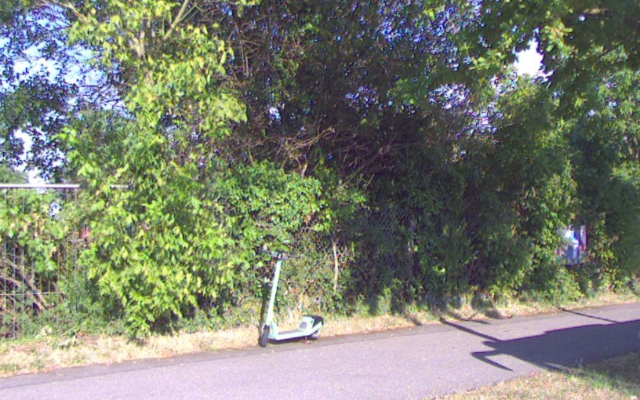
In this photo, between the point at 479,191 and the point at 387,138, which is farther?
the point at 479,191

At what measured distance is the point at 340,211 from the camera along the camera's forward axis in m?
11.6

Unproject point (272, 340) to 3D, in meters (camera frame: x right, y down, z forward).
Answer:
(-0.60, 1.71, 9.83)

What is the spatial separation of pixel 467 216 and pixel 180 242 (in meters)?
7.16

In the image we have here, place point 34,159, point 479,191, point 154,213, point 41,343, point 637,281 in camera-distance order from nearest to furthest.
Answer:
point 41,343
point 154,213
point 34,159
point 479,191
point 637,281

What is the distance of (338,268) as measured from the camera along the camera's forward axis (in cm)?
1179

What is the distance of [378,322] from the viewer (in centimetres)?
1194

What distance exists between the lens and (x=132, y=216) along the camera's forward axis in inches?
341

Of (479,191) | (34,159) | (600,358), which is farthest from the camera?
(479,191)

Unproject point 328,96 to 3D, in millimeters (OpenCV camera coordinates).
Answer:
(97, -1440, 11533)

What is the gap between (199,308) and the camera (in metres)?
9.63

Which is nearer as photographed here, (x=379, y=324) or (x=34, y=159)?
(x=379, y=324)

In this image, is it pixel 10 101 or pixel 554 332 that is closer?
pixel 10 101

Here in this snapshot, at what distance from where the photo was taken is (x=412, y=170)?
13690 mm

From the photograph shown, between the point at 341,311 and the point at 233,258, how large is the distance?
3384 mm

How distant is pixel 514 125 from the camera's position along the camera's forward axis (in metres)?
15.0

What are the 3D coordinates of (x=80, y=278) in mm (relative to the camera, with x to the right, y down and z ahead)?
(-2819, 877, 8892)

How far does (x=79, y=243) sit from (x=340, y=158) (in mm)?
5312

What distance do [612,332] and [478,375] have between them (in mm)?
5322

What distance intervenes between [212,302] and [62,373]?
119 inches

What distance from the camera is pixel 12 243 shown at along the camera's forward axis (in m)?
8.97

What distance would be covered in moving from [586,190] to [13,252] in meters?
15.1

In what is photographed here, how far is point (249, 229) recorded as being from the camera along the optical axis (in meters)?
9.39
